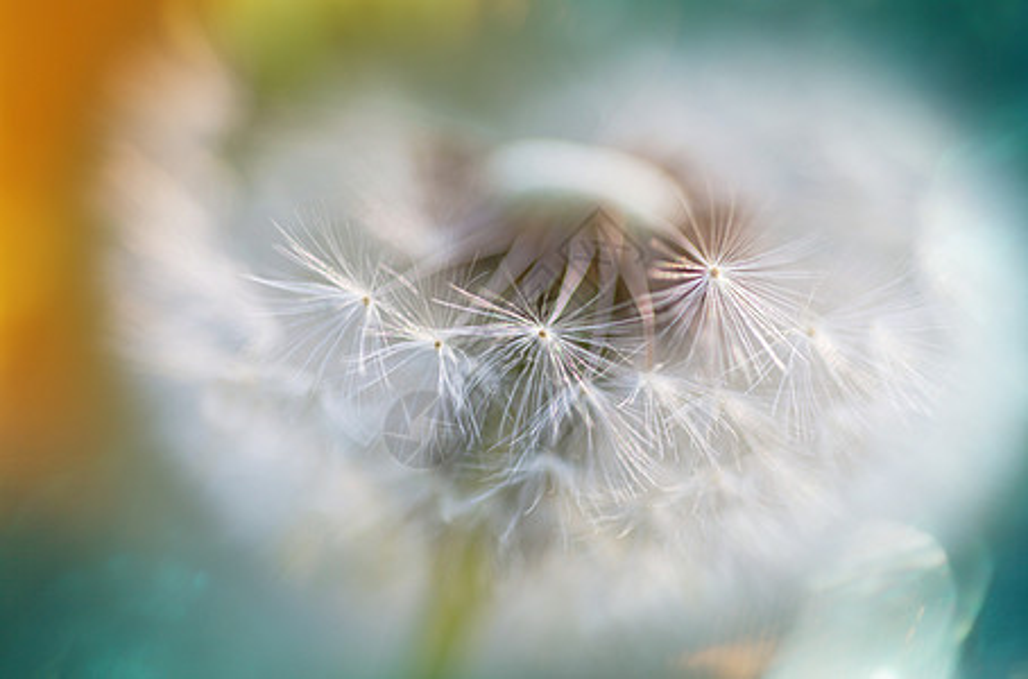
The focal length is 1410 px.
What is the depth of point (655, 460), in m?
0.076
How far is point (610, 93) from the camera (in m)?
0.076
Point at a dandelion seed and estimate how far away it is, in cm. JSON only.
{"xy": [725, 293], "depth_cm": 7.1}
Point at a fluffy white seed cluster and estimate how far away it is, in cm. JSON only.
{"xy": [603, 345], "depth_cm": 7.2}
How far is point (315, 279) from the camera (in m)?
0.076
